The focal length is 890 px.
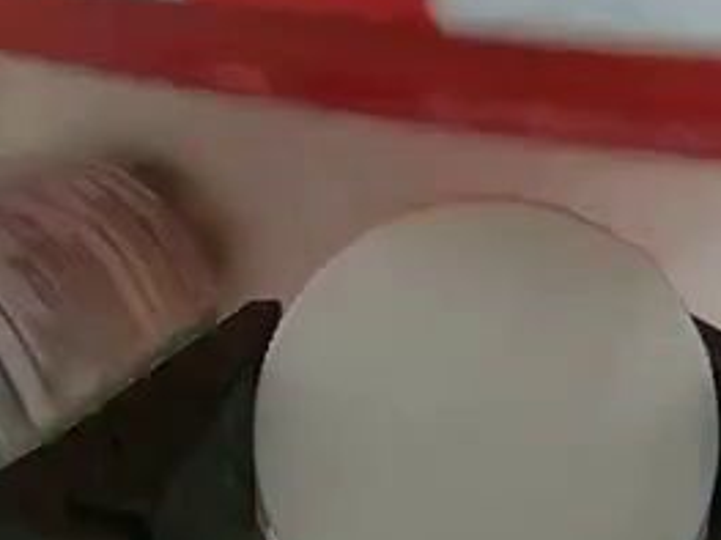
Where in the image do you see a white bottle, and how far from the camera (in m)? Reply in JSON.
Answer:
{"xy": [492, 426], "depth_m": 0.086}

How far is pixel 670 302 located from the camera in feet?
0.271

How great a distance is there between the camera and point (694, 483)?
0.083m

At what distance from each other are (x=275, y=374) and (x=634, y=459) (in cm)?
3.5

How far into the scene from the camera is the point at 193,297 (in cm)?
15.4

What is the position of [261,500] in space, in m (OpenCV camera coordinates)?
(-0.009, 0.022, 0.088)

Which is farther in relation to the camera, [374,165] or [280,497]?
[374,165]

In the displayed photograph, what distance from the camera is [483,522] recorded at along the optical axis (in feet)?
0.281

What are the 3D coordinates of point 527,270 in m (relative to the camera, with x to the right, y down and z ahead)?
(0.016, 0.000, 0.085)

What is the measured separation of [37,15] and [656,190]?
0.097 metres

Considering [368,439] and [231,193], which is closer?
[368,439]

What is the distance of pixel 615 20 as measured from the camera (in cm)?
6.6

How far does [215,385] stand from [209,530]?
0.013 metres

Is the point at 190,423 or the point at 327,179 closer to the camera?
the point at 190,423

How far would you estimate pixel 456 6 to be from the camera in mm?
69

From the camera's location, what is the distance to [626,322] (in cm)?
8.3

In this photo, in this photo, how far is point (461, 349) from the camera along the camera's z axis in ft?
0.282
